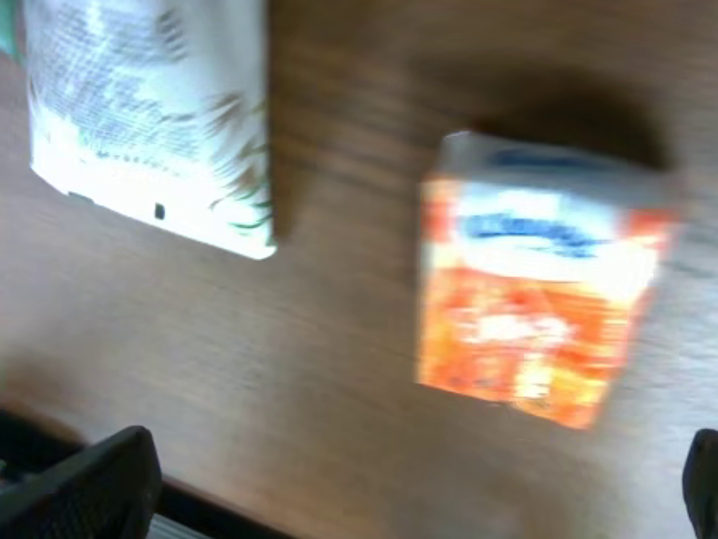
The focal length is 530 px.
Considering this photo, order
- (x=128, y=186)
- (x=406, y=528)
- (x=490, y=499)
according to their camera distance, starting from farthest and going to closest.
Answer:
(x=406, y=528) > (x=490, y=499) > (x=128, y=186)

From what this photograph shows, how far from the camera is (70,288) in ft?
0.881

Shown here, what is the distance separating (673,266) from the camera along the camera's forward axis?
0.420 ft

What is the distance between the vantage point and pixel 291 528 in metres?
0.363

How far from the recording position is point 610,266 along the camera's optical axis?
0.110m

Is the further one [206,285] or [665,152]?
[206,285]

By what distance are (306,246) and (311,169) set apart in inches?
1.25

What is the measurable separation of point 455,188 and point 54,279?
229 millimetres

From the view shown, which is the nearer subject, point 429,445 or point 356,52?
point 356,52

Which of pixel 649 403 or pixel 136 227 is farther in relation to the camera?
pixel 136 227

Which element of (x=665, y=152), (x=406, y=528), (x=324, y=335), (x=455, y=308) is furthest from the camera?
(x=406, y=528)

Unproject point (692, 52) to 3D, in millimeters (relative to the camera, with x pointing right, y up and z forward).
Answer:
(67, 44, 98)

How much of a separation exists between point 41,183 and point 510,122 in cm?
18.9

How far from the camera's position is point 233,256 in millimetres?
201

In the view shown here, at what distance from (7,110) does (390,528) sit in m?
0.270

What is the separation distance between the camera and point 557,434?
19.0 centimetres

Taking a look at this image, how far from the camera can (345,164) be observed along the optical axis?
0.152 meters

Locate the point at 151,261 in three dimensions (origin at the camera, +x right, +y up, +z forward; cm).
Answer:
(-8.4, 0.3, 22.5)

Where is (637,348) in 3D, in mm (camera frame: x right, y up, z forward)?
(84, -24, 150)

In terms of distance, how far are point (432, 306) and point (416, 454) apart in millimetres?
127

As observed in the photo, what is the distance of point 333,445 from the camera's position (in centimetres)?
26.5

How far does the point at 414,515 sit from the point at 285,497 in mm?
91

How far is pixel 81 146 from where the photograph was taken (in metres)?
0.143
